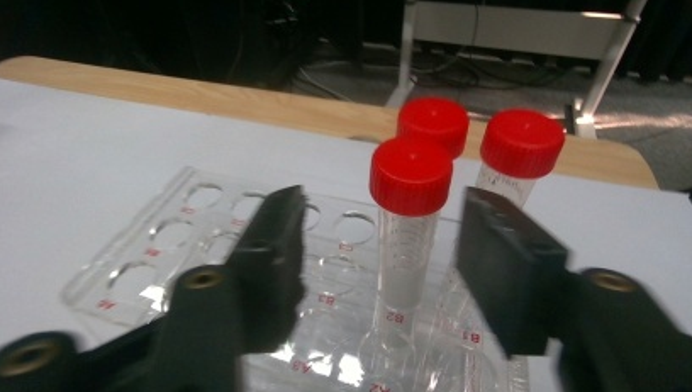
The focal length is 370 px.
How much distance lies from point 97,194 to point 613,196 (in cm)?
38.2

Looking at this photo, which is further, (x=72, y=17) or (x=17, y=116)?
(x=72, y=17)

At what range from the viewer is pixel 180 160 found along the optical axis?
30.6 centimetres

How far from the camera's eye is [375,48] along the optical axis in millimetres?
2095

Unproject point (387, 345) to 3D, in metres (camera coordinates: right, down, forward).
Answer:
(0.013, 0.047, 0.117)

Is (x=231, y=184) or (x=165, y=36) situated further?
(x=165, y=36)

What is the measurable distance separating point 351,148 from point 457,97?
4.837ft

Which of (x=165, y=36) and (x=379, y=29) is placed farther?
(x=379, y=29)

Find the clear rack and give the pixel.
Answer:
(156, 265)

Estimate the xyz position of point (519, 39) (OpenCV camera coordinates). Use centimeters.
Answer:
(66.2, -59.5, 139.5)

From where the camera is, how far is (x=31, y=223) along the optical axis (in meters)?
0.255

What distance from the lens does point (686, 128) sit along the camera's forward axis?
4.668ft

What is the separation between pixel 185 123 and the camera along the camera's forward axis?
0.349 m

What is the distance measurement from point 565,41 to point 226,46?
1.270 metres

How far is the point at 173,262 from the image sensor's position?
0.468 feet

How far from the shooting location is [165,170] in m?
0.296

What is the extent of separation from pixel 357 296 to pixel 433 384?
0.123ft

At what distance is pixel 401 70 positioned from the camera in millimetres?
1595
